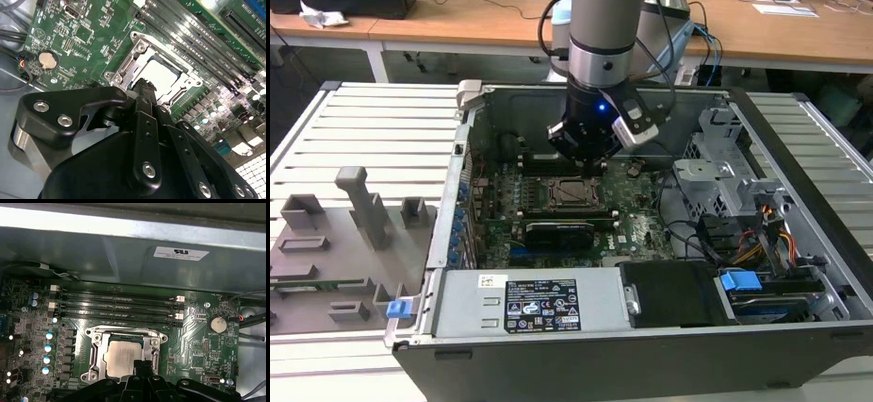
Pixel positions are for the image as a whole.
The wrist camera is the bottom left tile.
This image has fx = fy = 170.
<question>Is the coin battery at (x=217, y=324) less than 14 inches from the camera? (yes/no)</question>
<answer>Yes</answer>
<question>Is point (x=57, y=393) at less than 10 inches from the camera? (yes/no)</question>
<answer>Yes</answer>
<question>Please report the distance between the lens and the cpu cover at (x=97, y=348). Give it in inches. Leave out the unit.</question>
<answer>7.8</answer>
<question>From the camera, how far is point (x=30, y=362) in inches? Leave out the unit.</question>
<answer>7.9</answer>
